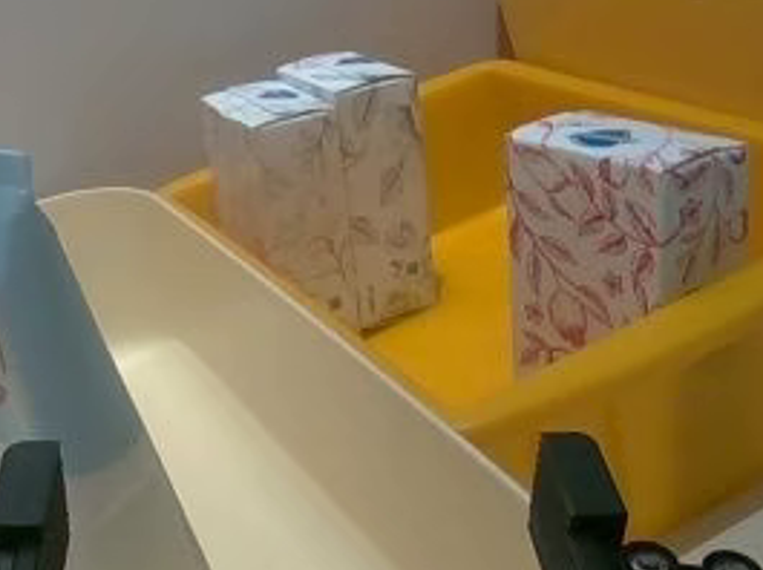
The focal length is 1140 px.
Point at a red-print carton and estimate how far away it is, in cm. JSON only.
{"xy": [626, 208], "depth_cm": 30.3}
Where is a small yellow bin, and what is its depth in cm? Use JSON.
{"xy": [735, 381], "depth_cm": 30.7}
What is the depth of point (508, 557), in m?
0.242
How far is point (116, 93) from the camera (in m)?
0.482
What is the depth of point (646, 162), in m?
0.293
